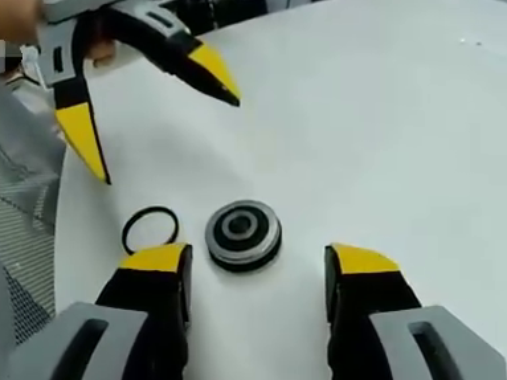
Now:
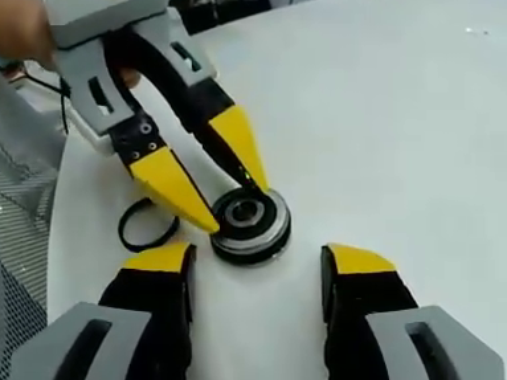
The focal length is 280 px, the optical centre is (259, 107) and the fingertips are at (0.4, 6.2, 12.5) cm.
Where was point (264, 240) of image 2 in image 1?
[257, 251]
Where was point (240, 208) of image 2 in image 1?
[235, 221]
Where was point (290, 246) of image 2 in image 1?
[282, 255]
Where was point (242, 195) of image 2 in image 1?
[238, 208]
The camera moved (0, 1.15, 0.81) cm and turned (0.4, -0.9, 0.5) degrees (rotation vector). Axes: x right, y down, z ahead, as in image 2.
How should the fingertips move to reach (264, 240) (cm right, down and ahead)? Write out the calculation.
In image 1: (257, 251)
Lens distortion: too large to triangulate
Depth by eye ≈ 11.8 cm
Right of the camera ≈ 0.2 cm
Down from the camera ≈ 6.1 cm
From the fingertips = (right, down, depth) - fingertips = (0.2, 6.1, 11.8) - (0.4, 6.2, 12.5) = (-0.2, -0.1, -0.7) cm
Is that point where the fingertips would close? yes
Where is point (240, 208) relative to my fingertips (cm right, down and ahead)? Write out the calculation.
In image 1: (235, 221)
Lens distortion: too large to triangulate
Depth by eye ≈ 13.4 cm
Right of the camera ≈ -1.0 cm
Down from the camera ≈ 5.1 cm
From the fingertips = (right, down, depth) - fingertips = (-1.0, 5.1, 13.4) - (0.4, 6.2, 12.5) = (-1.4, -1.1, 0.9) cm
Is that point where the fingertips would close? maybe
